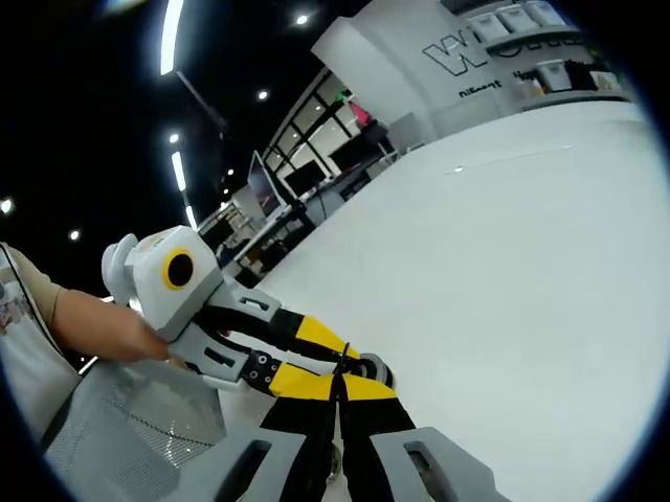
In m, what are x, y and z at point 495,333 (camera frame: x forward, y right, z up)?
(0.113, 0.103, -0.045)

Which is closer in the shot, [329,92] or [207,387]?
[207,387]

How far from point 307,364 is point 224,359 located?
9.8 centimetres

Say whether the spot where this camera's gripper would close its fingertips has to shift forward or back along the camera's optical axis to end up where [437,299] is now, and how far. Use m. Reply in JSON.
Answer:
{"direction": "forward", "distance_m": 0.047}

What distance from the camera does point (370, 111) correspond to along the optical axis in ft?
5.82

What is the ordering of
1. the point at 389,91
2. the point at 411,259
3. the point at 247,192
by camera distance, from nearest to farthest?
the point at 411,259 → the point at 389,91 → the point at 247,192

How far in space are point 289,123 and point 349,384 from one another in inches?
154.59

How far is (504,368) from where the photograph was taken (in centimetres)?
9.1

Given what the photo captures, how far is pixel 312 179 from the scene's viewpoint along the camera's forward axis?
2.31m

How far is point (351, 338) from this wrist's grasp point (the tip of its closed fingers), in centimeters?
7.5

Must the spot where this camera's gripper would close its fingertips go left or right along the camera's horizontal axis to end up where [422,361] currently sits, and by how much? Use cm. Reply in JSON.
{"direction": "right", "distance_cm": 5.4}

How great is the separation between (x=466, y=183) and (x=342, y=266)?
24.9 centimetres

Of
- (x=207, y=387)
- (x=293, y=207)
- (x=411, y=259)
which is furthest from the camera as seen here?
(x=293, y=207)

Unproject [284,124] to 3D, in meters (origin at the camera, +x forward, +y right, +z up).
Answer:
(2.996, -0.871, 2.256)

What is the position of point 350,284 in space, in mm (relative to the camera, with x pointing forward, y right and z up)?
(282, 15, -27)

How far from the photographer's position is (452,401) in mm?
98

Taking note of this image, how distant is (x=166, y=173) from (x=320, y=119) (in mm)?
2326

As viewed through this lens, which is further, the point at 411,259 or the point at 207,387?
the point at 207,387

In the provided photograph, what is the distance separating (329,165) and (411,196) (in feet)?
10.69

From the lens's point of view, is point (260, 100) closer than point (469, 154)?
No

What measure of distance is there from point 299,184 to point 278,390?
236.0 cm

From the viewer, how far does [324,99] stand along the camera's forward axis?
8.166 feet

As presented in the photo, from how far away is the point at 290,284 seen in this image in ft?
1.38

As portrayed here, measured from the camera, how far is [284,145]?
3483 mm

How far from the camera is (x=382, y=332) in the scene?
0.18 meters

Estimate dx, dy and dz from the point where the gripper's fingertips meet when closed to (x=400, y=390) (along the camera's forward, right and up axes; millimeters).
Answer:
(1, 38, -23)

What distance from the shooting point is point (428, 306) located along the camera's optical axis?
0.566 ft
